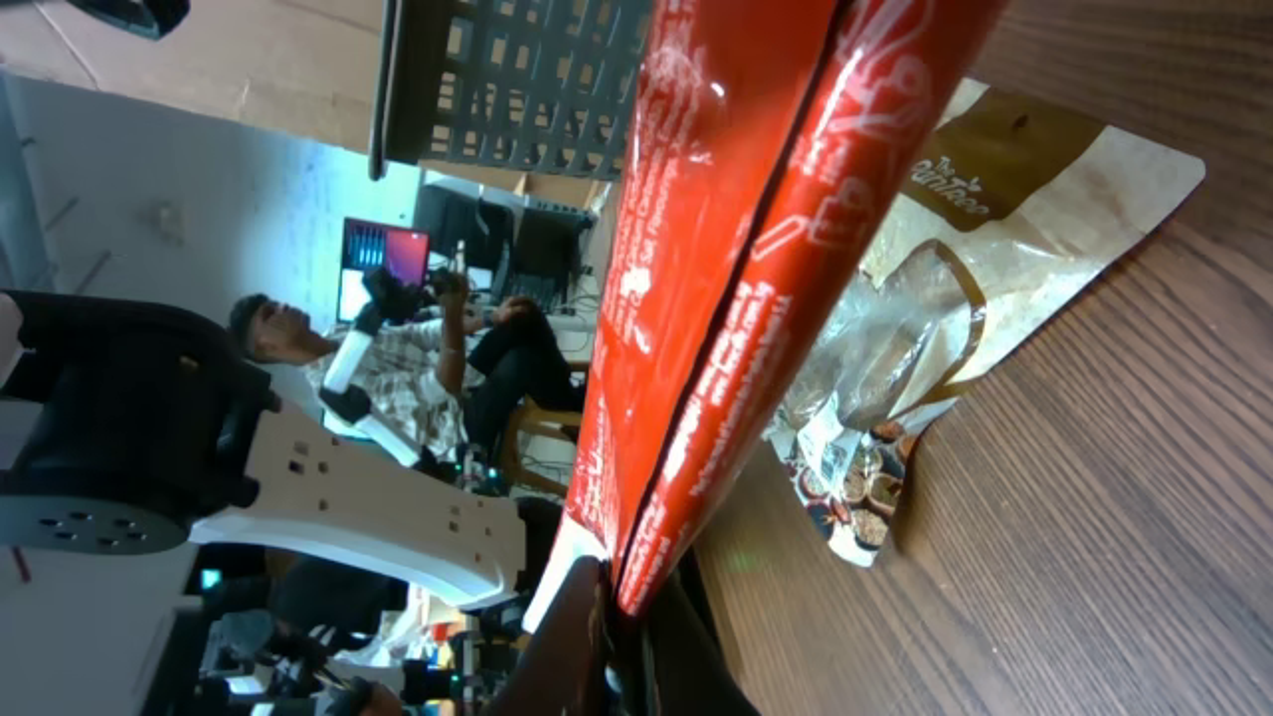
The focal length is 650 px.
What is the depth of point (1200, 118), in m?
0.218
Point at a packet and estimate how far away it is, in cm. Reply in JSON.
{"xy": [1041, 189], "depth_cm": 25.2}
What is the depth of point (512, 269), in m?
3.571
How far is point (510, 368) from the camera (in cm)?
203.5
